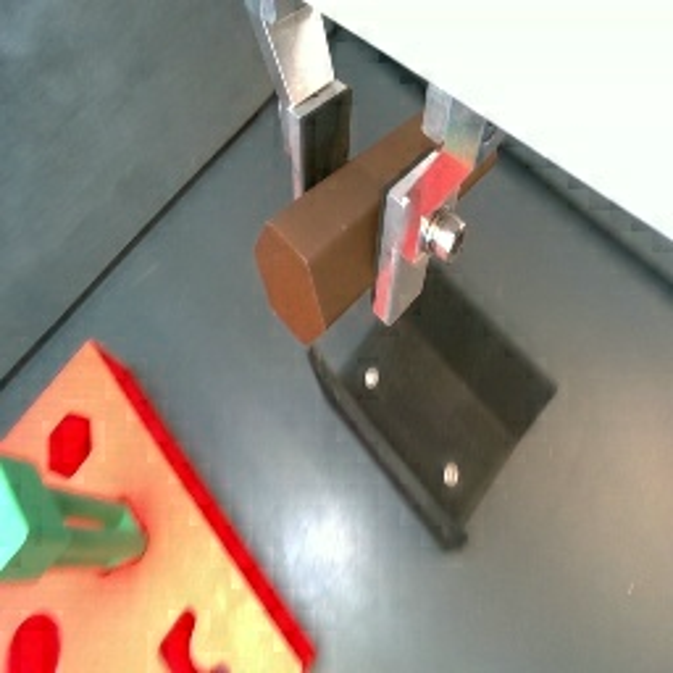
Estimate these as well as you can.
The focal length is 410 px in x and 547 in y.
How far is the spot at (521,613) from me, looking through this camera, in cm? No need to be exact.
The depth is 26 cm.
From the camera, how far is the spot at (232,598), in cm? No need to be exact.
It's roughly 24 cm from the lens.
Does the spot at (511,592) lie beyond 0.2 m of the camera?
yep
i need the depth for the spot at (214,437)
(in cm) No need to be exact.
Close to 32 cm.
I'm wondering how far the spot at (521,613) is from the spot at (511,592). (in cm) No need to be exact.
Looks like 1 cm.
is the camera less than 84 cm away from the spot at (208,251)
yep
